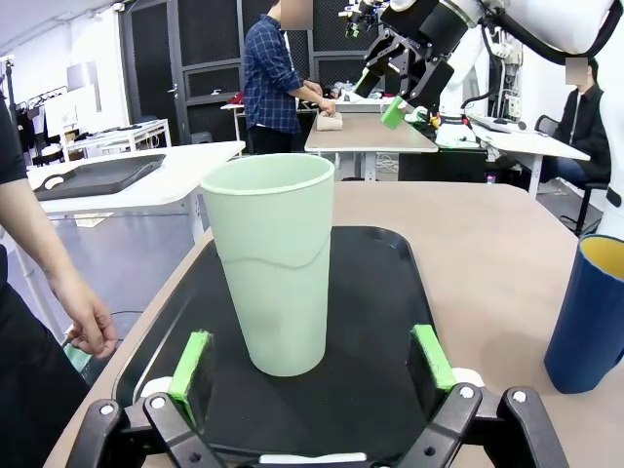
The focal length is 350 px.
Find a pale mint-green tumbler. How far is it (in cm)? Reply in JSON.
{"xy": [269, 204], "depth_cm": 19.3}
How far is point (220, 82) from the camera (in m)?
4.53
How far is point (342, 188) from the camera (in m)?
0.68
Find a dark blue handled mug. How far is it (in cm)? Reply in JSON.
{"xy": [586, 348], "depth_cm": 19.7}
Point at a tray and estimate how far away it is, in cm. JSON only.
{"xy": [92, 175], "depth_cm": 91.2}
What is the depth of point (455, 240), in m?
0.47
